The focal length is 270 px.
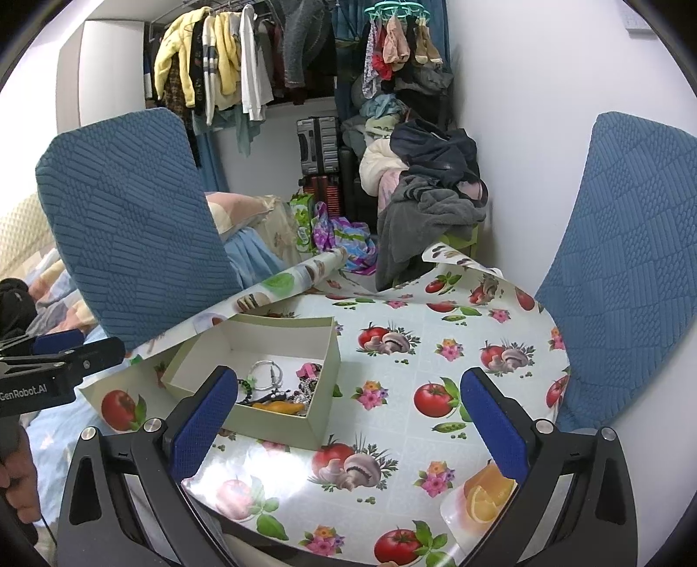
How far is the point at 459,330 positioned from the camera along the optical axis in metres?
0.512

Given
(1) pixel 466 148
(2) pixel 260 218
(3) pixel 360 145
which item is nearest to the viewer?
(2) pixel 260 218

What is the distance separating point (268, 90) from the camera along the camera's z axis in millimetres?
1169

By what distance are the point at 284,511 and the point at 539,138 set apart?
1.005 metres

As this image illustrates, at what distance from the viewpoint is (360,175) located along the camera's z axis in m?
1.384

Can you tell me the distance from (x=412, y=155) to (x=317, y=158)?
0.775 m

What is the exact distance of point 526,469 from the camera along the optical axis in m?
0.052

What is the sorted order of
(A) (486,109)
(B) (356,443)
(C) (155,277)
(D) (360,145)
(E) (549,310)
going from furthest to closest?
(D) (360,145) > (A) (486,109) > (E) (549,310) > (C) (155,277) > (B) (356,443)

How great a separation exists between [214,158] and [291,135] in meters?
0.783

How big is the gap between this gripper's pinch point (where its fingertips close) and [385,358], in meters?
0.358

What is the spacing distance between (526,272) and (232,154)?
2540 millimetres

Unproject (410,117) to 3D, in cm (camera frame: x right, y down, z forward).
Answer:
(37.7, -101.9, 130.5)

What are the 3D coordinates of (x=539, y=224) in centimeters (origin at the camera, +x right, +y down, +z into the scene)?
(55.4, -19.1, 60.2)

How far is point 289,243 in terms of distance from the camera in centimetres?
101.9

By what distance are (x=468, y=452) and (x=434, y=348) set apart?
0.215 meters

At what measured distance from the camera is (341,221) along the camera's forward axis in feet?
5.524

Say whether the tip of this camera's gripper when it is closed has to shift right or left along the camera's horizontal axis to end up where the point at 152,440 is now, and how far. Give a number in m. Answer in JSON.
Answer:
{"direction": "left", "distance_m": 0.059}

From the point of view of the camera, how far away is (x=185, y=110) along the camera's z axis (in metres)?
1.075

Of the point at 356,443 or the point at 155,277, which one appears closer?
the point at 356,443

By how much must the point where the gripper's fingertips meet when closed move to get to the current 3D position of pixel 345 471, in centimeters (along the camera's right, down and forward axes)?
(-0.1, 21.2, 18.2)

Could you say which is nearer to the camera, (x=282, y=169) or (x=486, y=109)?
(x=486, y=109)

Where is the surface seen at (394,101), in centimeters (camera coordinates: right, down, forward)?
(28.4, -111.7, 127.8)

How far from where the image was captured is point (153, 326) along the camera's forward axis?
37.2 centimetres

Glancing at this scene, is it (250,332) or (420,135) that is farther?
(420,135)

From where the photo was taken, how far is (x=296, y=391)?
42.1cm

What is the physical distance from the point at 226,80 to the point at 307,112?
93.4 centimetres

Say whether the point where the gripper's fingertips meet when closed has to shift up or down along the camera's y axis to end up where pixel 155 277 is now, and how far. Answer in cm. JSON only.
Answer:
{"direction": "up", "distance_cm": 6.1}
